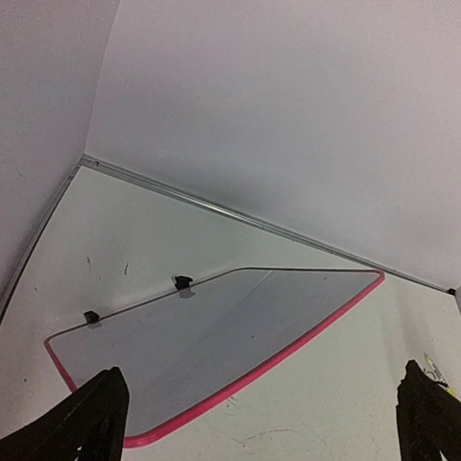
Exercise: find the lateral displacement from the fingertips to the small black clip seen at (91, 316).
[A] 24 centimetres right
[B] 24 centimetres left
B
How far ahead of the fingertips is the small black clip seen at (91, 316), measured along the gripper's pointing direction?
[A] 51 centimetres
[B] 24 centimetres
B
